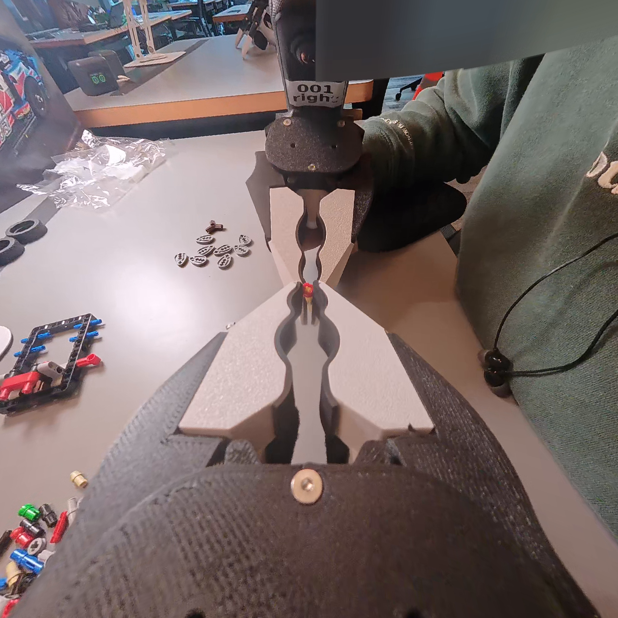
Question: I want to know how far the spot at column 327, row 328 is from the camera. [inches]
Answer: It's 4.0 in away.

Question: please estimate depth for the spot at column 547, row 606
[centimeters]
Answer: Estimated at 3.8 cm.

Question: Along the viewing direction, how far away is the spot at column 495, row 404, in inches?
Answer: I'd estimate 7.7 in.

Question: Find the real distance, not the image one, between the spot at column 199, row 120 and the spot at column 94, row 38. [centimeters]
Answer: About 268.4 cm, straight-line.

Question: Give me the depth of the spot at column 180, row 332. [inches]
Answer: Approximately 10.0 in.

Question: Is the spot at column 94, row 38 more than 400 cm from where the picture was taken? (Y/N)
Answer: N.

